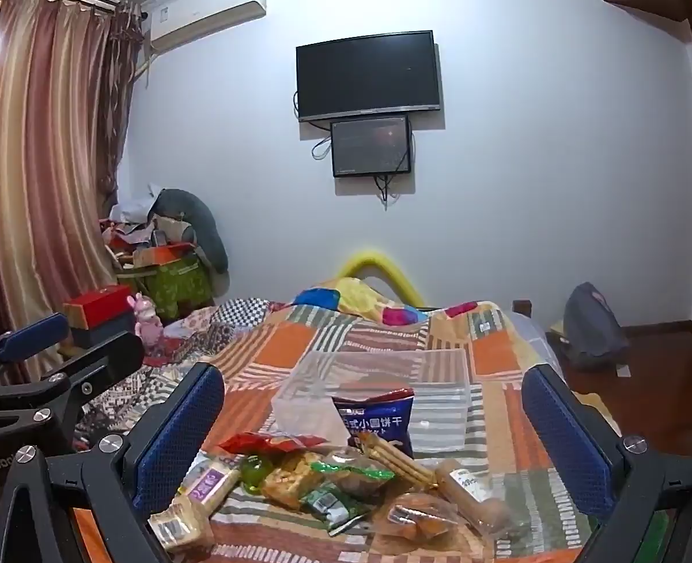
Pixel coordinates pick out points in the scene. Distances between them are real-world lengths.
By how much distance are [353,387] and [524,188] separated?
1484 mm

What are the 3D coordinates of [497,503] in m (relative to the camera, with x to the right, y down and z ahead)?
(0.137, 0.210, 0.265)

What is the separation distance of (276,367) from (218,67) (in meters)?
1.870

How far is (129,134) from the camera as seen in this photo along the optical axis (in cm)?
203.2

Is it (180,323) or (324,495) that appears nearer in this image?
(324,495)

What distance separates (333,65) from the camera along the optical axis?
1.579 metres

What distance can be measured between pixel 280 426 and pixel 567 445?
0.432 m

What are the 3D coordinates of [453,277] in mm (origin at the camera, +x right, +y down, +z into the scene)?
(559, -18, 1797)

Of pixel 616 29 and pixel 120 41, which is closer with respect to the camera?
pixel 616 29

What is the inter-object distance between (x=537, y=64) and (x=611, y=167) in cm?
67.1

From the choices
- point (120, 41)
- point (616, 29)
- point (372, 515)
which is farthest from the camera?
point (120, 41)

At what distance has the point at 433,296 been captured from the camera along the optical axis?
1.851 metres

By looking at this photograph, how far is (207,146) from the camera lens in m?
1.921

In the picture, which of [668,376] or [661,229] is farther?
[661,229]

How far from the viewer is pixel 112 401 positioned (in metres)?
0.812

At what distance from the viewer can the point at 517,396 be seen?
1.551 ft

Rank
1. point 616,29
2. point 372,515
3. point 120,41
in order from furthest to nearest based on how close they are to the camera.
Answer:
point 120,41, point 616,29, point 372,515

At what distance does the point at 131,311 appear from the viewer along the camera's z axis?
1.233m

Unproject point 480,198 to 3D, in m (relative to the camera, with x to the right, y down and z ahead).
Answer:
(0.669, -0.412, 1.656)

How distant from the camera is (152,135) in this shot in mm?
1993

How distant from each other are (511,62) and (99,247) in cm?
247.6

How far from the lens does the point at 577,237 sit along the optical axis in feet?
5.168

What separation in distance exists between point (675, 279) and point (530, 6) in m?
1.798
